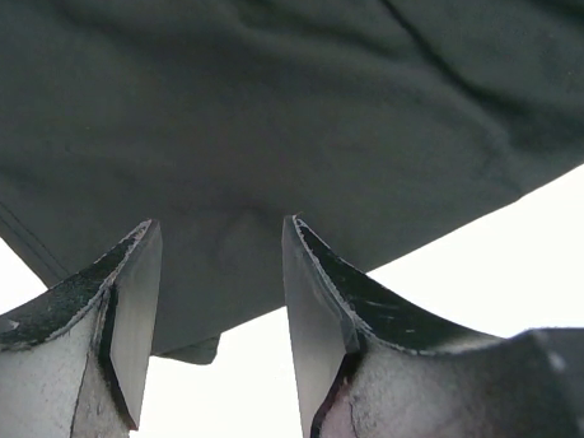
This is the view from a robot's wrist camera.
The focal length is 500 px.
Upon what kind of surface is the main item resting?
The dark cloth is lying on a bright white surface.

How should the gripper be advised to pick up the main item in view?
It should pinch a fold or an edge of the cloth between its fingers and lift it gently.

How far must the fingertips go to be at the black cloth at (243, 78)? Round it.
0.14 metres

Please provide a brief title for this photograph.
Dark Fabric Beneath a Robotic Gripper

